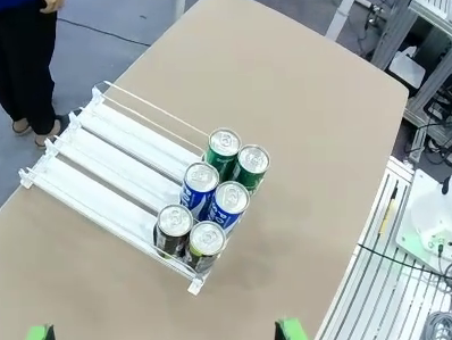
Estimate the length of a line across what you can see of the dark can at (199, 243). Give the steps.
Physical size ≈ 4.9 cm
Edges: (189, 236), (217, 256)
Size in the image = sqrt((217 - 189)^2 + (256 - 236)^2) = 34 px
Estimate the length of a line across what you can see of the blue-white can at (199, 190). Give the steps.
Physical size ≈ 4.5 cm
Edges: (183, 184), (212, 195)
Size in the image = sqrt((212 - 183)^2 + (195 - 184)^2) = 31 px
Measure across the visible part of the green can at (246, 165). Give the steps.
Physical size ≈ 4.5 cm
Edges: (237, 160), (263, 174)
Size in the image = sqrt((263 - 237)^2 + (174 - 160)^2) = 30 px
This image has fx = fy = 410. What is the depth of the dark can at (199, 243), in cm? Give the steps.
Distance = focal length * physical size / size in the image = 410 * 4.9 / 34 = 59.1 cm
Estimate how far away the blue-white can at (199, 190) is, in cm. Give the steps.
Distance = focal length * physical size / size in the image = 410 * 4.5 / 31 = 59.5 cm
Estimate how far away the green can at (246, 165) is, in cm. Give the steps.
Distance = focal length * physical size / size in the image = 410 * 4.5 / 30 = 61.5 cm
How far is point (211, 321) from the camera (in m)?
0.658
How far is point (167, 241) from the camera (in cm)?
60.9
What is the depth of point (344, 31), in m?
2.339
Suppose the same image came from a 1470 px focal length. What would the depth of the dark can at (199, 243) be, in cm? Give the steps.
Distance = focal length * physical size / size in the image = 1470 * 4.9 / 34 = 211.9 cm
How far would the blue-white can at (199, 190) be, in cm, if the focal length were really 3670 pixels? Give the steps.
Distance = focal length * physical size / size in the image = 3670 * 4.5 / 31 = 532.7 cm
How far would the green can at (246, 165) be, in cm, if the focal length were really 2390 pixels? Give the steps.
Distance = focal length * physical size / size in the image = 2390 * 4.5 / 30 = 358.5 cm
